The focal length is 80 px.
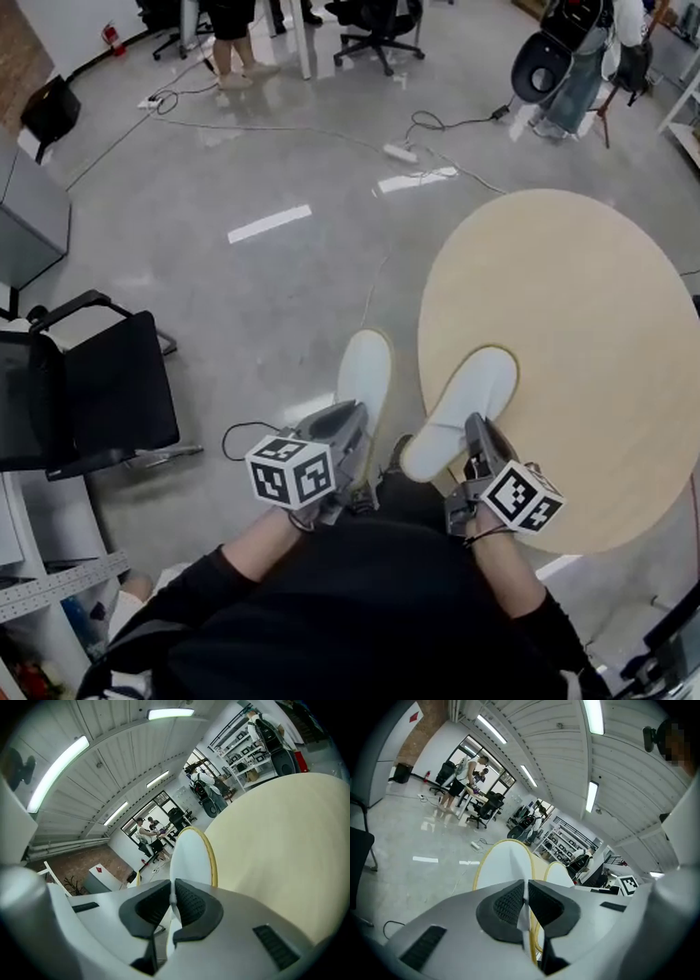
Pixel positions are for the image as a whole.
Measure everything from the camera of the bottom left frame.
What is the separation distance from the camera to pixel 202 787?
1661mm

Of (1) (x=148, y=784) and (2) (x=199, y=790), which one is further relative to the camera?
(1) (x=148, y=784)

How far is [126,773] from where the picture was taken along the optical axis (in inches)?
79.09

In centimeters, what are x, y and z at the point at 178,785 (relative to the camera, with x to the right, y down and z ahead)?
(31.0, -341.5, 479.0)

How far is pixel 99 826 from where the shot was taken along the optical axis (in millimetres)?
3000

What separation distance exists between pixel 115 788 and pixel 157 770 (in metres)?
1.84

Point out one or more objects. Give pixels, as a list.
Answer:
- round beige table (285,858)

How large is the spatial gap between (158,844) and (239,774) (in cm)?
372.9

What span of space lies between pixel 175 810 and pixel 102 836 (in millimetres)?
4333

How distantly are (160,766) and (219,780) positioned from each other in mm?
2554

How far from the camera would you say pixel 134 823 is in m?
4.57

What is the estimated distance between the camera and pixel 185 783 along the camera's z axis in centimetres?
484.8

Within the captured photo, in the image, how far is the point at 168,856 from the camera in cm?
274.6

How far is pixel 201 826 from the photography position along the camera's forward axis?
3.00 meters

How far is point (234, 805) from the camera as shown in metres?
0.59

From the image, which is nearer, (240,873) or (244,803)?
(240,873)

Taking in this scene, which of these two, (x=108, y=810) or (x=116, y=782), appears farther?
(x=108, y=810)

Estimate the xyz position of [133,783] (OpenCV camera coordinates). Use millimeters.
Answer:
(-1497, -2056, 2602)
